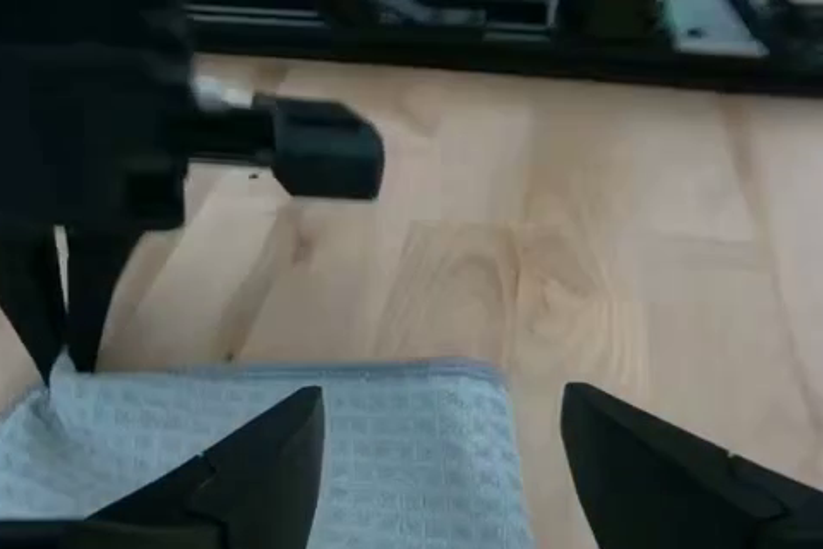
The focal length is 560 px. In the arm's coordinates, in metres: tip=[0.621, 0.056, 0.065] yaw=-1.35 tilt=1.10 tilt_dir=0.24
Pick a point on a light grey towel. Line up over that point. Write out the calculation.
Light grey towel: pixel (422, 546)
Where the gripper would land: (435, 527)
Error right in the picture ~ -0.004 m
Error up in the picture ~ -0.005 m
Picture right, in the arm's axes = (cos(yaw), sin(yaw)) = (cos(-1.35), sin(-1.35)) = (0.219, -0.976)
Picture up, in the arm's axes = (-sin(yaw), cos(yaw)) = (0.976, 0.219)
Move = error right * picture right + error up * picture up = -0.004 * (0.219, -0.976) + (-0.005) * (0.976, 0.219) = (-0.006, 0.003) m
Goal = tip + move = (0.621, 0.056) + (-0.006, 0.003) = (0.615, 0.059) m
Length of the move = sqrt((-0.006)**2 + 0.003**2) = 0.007 m
Already lined up (within 0.02 m)? 0.007 < 0.02, so yes
